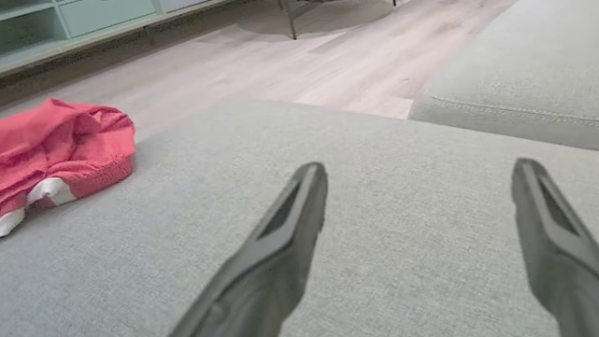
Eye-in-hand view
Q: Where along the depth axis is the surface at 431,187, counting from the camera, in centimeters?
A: Maybe 37.5 centimeters.
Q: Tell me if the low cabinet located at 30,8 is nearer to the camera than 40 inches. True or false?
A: false
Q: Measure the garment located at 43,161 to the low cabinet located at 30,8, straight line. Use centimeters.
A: I'd say 180.5 centimeters.
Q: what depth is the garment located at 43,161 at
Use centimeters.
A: Its depth is about 50.9 centimeters.
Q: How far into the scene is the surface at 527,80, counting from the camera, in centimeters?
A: The camera is 58.5 centimeters from the surface at 527,80.
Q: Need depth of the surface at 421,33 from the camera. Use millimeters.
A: Roughly 2016 millimeters from the viewpoint.
